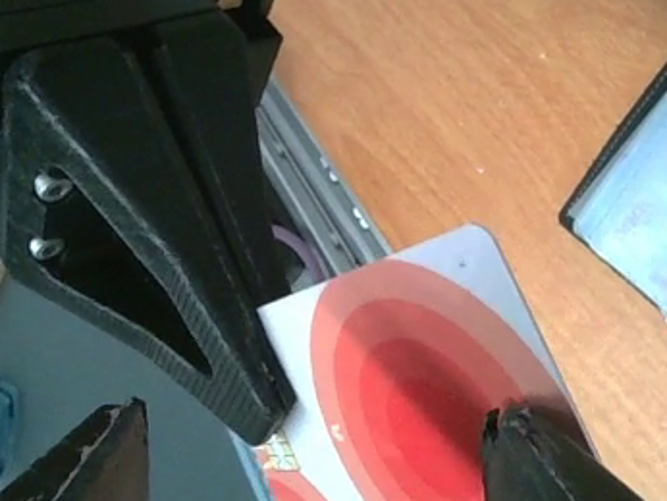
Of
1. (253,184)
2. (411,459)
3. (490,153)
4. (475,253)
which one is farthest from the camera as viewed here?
(490,153)

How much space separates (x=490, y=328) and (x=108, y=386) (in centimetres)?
55.0

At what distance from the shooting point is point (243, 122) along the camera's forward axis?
0.149 metres

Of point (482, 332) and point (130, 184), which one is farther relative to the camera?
point (130, 184)

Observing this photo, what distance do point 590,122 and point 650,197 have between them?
5.1 cm

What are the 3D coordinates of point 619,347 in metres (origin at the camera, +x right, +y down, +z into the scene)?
(0.114, 0.038, 0.311)

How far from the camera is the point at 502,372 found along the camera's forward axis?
95mm

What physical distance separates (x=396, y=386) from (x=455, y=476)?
15 millimetres

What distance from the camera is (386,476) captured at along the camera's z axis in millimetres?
124

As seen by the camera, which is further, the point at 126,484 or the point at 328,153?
the point at 328,153

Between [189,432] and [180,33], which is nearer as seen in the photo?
[180,33]

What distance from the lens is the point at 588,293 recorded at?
0.322 metres

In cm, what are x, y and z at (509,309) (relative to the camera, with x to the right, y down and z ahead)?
(2.1, 0.7, 9.1)

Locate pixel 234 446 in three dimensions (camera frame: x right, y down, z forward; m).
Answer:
(-0.062, 0.120, 0.481)

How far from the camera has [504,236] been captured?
0.354m

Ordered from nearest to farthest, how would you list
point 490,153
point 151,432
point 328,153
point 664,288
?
point 664,288 → point 490,153 → point 328,153 → point 151,432

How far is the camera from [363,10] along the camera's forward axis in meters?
0.435

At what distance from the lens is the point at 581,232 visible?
1.032 ft

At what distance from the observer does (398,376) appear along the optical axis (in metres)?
0.112

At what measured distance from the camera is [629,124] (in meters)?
0.307

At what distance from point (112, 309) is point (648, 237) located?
212mm

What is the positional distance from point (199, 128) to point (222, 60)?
0.017 metres

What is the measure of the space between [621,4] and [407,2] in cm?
12.7
